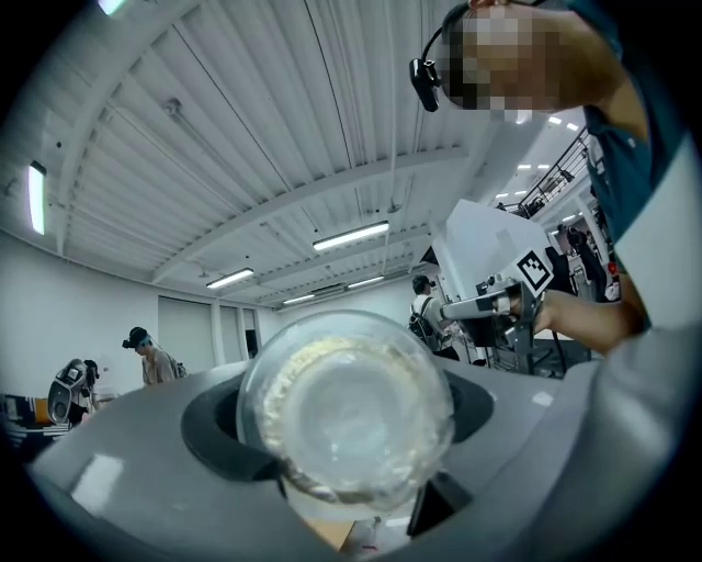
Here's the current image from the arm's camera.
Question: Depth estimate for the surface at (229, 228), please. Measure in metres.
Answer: 1.82m

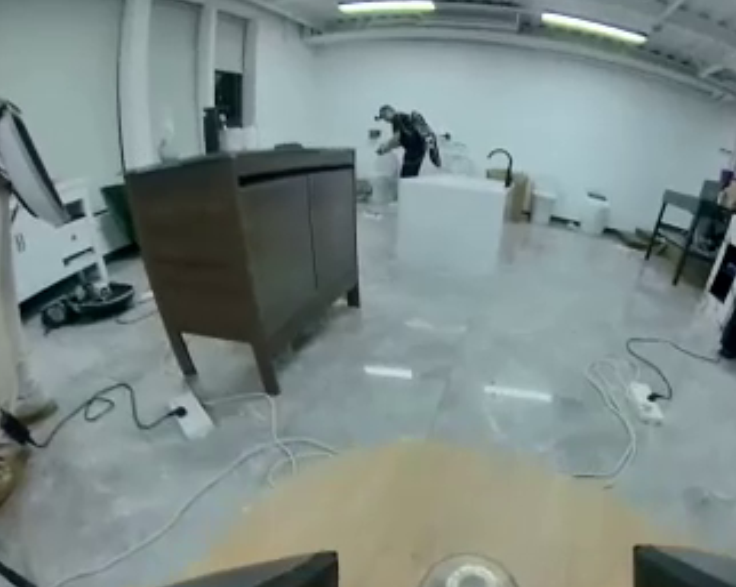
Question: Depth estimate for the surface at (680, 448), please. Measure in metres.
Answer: 0.76m

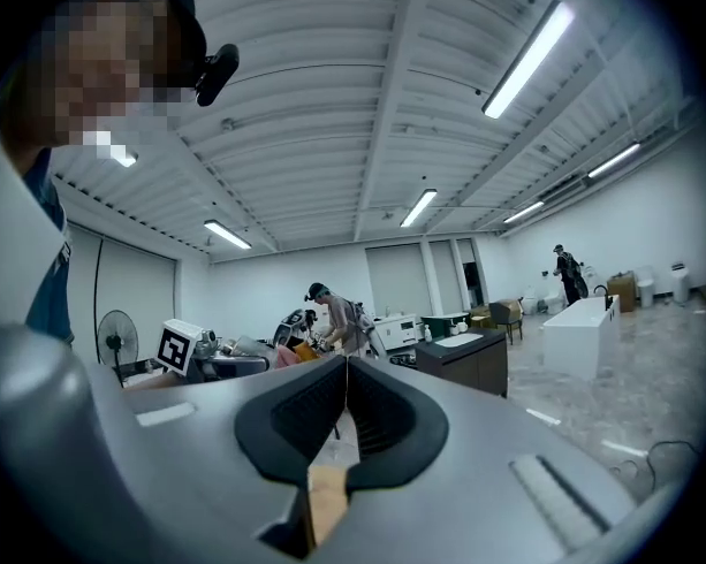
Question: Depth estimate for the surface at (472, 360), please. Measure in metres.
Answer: 1.25m

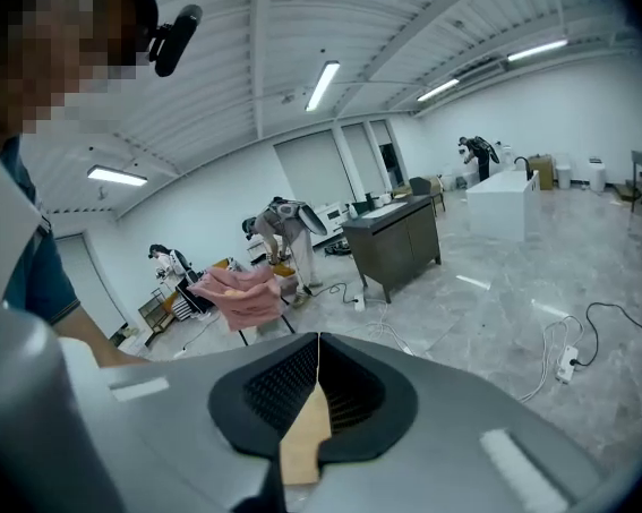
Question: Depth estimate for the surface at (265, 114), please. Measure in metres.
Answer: 2.63m

